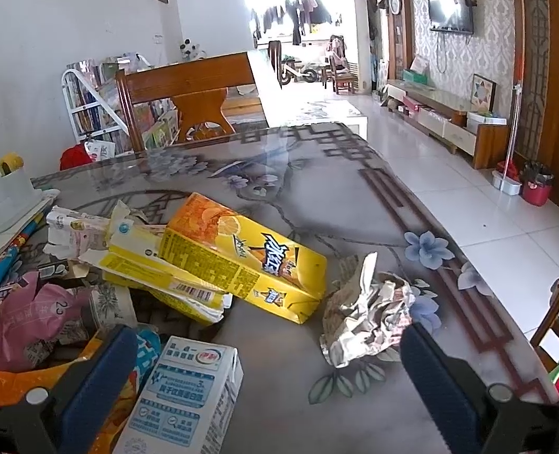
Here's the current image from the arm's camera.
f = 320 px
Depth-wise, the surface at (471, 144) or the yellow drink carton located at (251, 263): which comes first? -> The yellow drink carton located at (251, 263)
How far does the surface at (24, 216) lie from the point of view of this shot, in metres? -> About 0.451 m
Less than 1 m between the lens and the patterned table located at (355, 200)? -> Yes
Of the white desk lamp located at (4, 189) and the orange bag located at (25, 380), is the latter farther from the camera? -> No
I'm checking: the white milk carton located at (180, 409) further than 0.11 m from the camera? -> Yes
